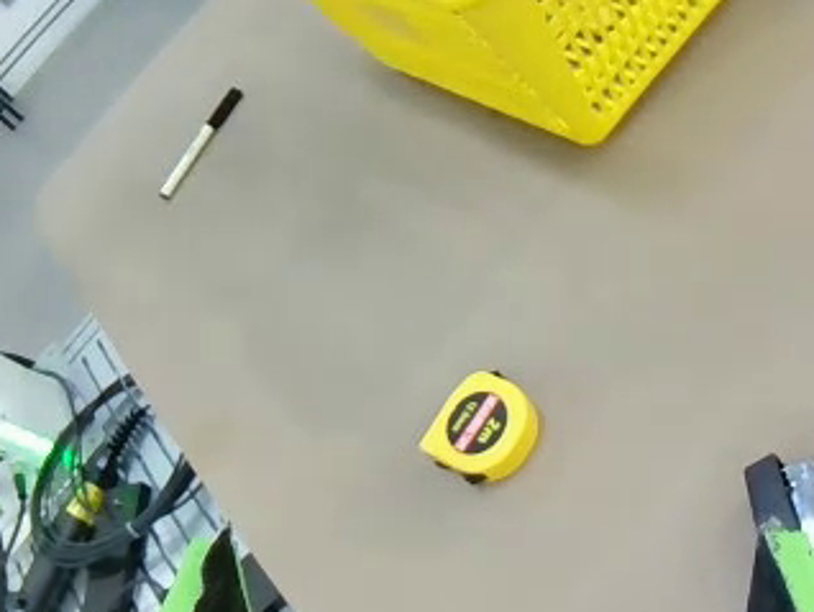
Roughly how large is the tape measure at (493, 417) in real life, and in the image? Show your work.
Real size: about 5.6 cm
Endpoints: (458, 471), (514, 388)
Apparent size = sqrt((514 - 458)^2 + (471 - 388)^2) = 100 px
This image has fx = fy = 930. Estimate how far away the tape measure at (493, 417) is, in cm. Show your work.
Distance from the camera = focal length * real size / apparent size = 930 * 5.6 / 100 = 52.1 cm
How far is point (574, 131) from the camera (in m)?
0.60
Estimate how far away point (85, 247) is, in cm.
93.1
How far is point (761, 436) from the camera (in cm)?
45.4
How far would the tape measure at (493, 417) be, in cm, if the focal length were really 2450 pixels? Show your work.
Distance from the camera = focal length * real size / apparent size = 2450 * 5.6 / 100 = 137.2 cm
